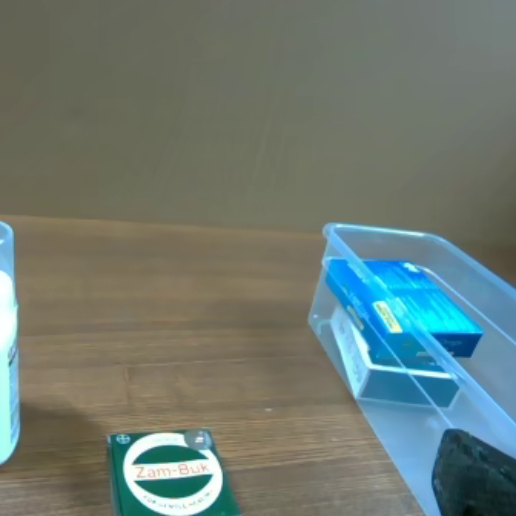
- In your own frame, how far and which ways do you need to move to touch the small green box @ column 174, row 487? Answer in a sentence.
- Travel 0.013 meters left, 0.149 meters down and 0.122 meters forward.
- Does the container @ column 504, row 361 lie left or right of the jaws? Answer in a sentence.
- Pretty sure it's right.
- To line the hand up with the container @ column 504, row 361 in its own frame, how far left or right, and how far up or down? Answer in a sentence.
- Aligning the claw with the container @ column 504, row 361 in the end effector's frame takes 0.247 meters right and 0.164 meters down.
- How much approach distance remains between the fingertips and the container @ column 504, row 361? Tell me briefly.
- 0.259 meters or so.
